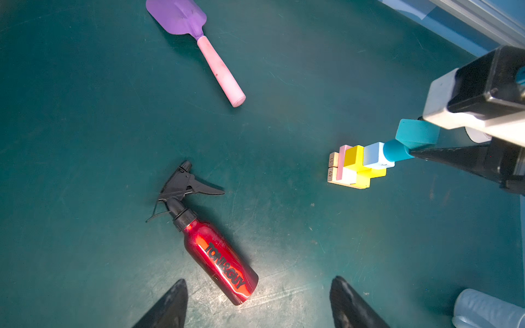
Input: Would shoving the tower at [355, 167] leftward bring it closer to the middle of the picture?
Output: Yes.
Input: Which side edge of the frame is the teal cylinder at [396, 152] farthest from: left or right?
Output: Left.
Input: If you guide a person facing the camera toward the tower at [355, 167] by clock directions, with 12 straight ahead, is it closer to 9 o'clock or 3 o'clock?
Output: 9 o'clock.
